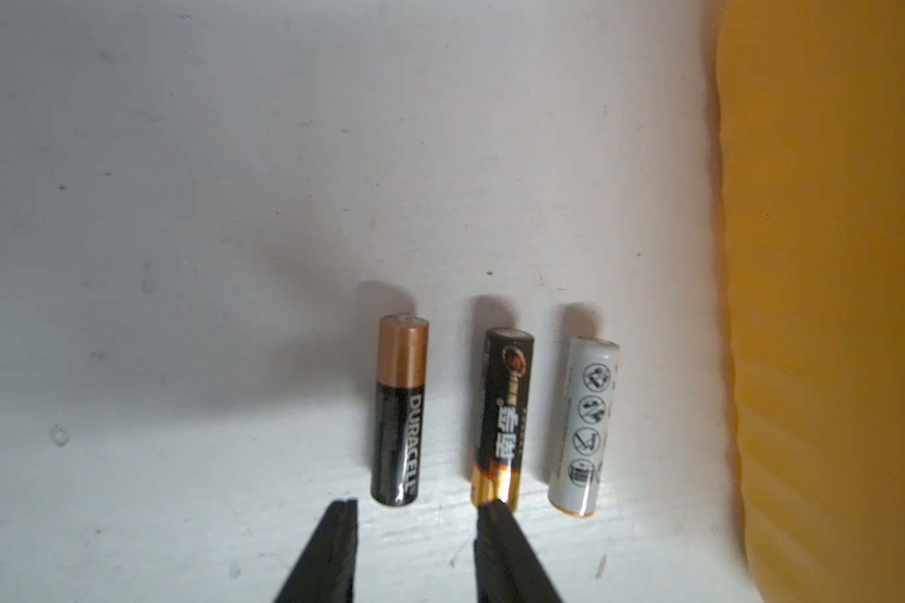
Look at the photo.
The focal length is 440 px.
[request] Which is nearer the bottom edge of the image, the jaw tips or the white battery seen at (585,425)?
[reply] The jaw tips are closer to the bottom edge than the white battery seen at (585,425).
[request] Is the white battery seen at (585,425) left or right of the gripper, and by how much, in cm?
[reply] The left/right gap between the gripper fingers and the white battery seen at (585,425) measures 4.8 cm right.
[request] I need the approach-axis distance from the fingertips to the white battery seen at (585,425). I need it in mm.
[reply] The fingertips would come level with the white battery seen at (585,425) after a forward move of 32 mm.
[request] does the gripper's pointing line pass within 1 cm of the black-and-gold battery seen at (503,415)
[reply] no
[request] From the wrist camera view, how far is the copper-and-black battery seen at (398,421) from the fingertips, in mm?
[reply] The copper-and-black battery seen at (398,421) sits 28 mm from the gripper's fingertips.
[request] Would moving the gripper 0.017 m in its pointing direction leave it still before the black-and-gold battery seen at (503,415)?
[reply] yes
